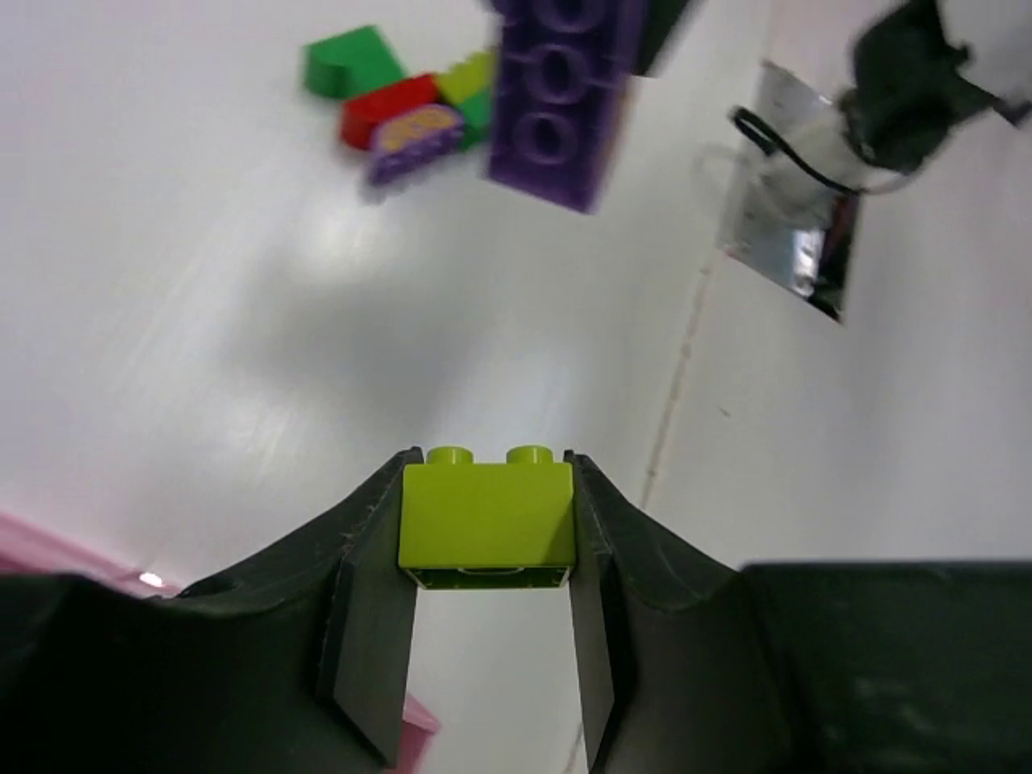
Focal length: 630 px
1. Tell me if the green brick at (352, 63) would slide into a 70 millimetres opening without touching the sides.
Yes.
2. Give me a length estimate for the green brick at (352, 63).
I'd say 55 millimetres.
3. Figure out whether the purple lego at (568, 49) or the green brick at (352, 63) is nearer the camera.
Closer: the purple lego
